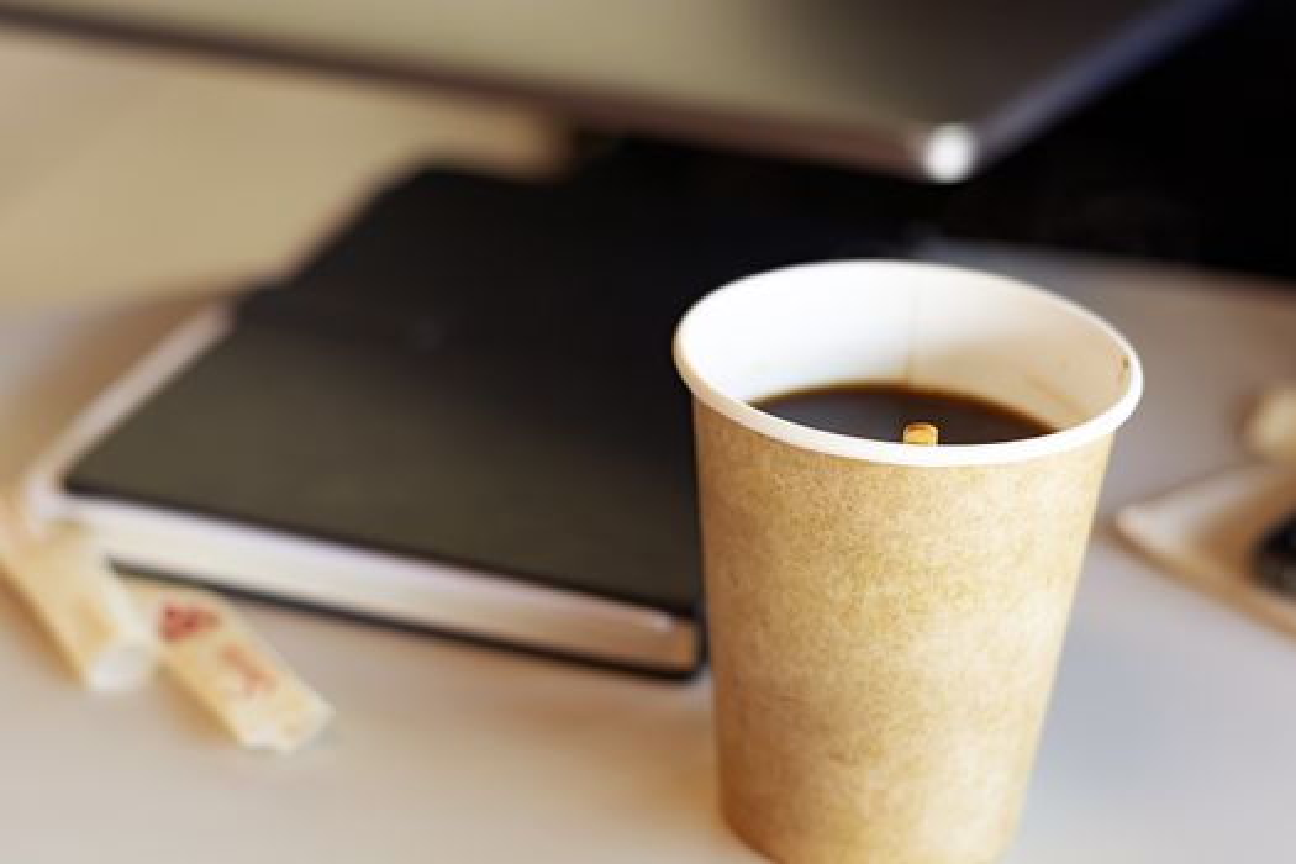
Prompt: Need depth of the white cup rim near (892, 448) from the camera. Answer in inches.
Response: 18.8 in or so.

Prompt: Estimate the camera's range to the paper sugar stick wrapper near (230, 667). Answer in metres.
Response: It's roughly 0.593 m from the lens.

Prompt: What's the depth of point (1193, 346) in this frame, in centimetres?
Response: Somewhere near 73.9 cm.

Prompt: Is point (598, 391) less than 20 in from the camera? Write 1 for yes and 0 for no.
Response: 0

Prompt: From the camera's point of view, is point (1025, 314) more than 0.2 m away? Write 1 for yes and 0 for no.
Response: 1

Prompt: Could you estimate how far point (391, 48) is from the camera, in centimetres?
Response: The camera is 65.4 cm from point (391, 48).

